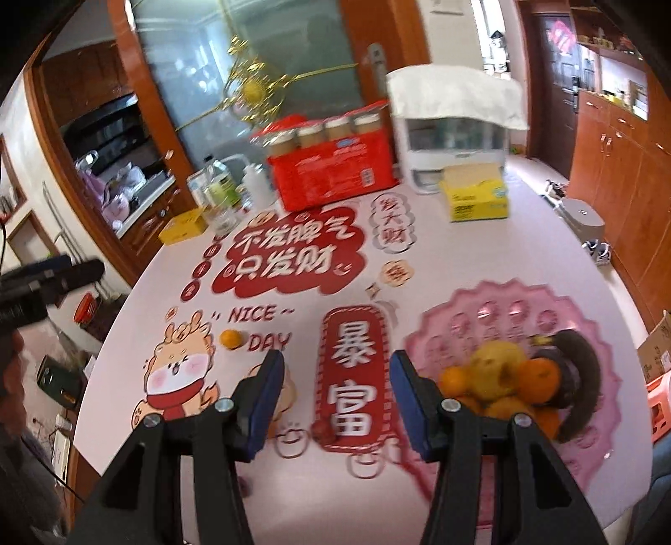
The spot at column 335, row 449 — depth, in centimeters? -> 25.0 cm
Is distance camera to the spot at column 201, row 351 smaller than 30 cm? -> no
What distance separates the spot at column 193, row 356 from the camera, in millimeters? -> 382 mm
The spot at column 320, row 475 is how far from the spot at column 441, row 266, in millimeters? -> 350 mm
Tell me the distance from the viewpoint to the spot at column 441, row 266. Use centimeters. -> 39.3 cm
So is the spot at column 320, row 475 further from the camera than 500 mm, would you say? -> no
